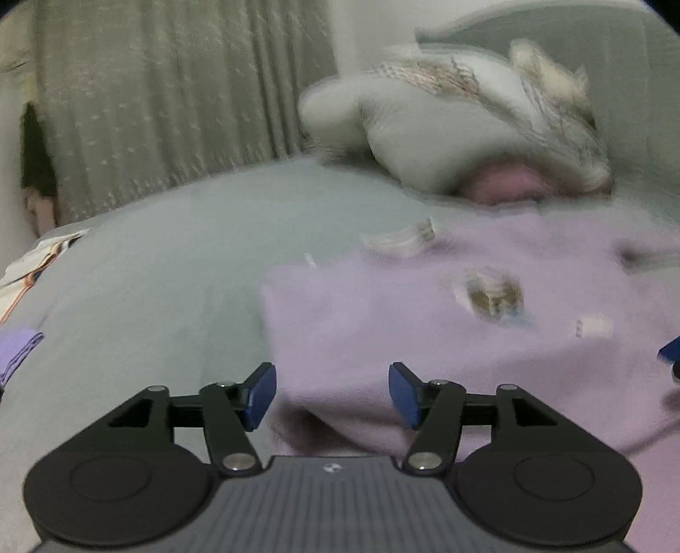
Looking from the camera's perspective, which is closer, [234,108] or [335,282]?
[335,282]

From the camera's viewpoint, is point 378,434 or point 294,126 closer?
point 378,434

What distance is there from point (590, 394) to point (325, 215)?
0.474 metres

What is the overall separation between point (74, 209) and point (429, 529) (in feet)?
8.881

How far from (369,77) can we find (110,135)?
2.007 meters

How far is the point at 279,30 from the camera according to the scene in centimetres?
164.6

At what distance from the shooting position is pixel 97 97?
143.8 centimetres

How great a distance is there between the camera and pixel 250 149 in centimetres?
204.0

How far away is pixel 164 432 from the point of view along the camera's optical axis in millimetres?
66

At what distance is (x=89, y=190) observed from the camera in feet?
5.695

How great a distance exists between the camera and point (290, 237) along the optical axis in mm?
473

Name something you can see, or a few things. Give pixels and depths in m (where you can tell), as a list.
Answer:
- grey-green bed sheet (162, 280): 0.414 m
- grey-green curtain (170, 93): 1.647 m
- patterned cover (459, 123): 0.498 m
- lilac knit sweater (446, 314)

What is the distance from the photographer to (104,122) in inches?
61.13

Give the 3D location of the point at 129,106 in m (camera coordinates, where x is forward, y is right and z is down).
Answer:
(1.580, -1.426, -1.304)

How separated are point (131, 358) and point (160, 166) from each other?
2128 millimetres

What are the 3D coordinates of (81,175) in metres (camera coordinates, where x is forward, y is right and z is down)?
(1.655, -1.863, -0.877)

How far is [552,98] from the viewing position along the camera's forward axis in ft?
1.507

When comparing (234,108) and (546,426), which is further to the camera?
(234,108)
